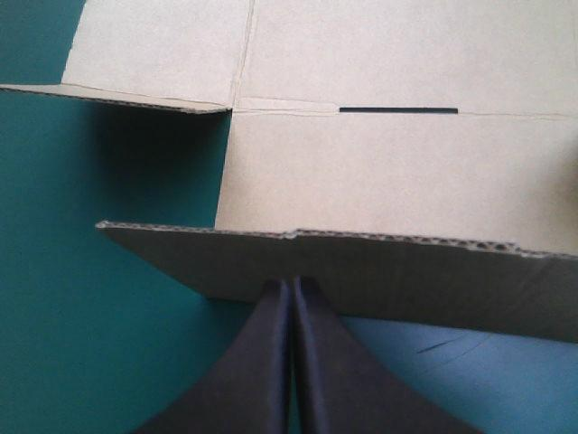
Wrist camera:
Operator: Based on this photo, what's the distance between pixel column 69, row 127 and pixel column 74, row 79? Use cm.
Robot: roughly 3.2 cm
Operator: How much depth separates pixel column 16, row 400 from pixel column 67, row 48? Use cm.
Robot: By about 5.6 cm.
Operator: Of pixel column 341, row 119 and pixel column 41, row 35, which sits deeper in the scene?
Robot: Pixel column 41, row 35 is further.
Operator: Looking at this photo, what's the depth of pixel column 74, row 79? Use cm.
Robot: Around 27.2 cm.
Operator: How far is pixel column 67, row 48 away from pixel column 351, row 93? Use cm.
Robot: I'd say 17.7 cm.
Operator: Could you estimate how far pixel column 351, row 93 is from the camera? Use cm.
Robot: Maybe 24.2 cm.
